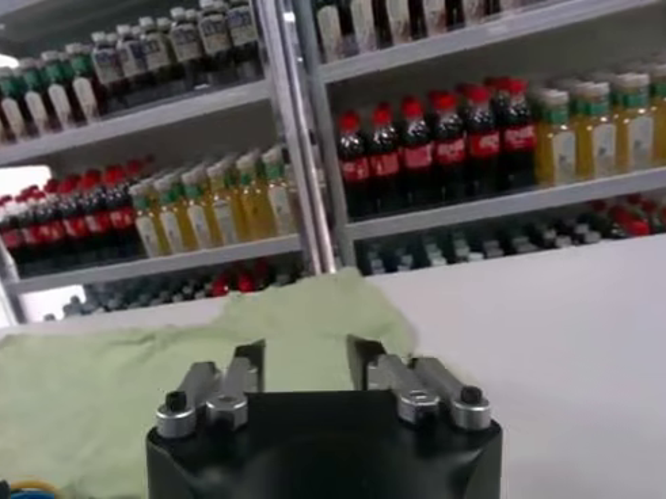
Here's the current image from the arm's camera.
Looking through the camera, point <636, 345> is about 33.3 centimetres away.
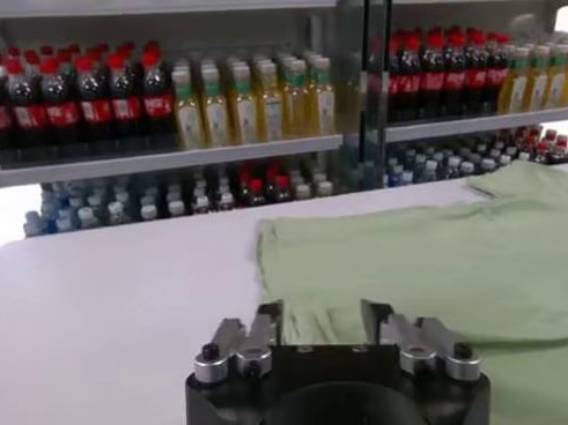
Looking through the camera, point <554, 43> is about 117.4 centimetres away.
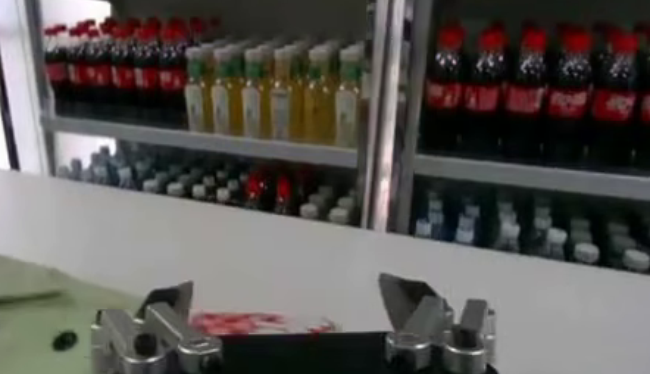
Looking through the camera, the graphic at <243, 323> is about 34.4 centimetres away.
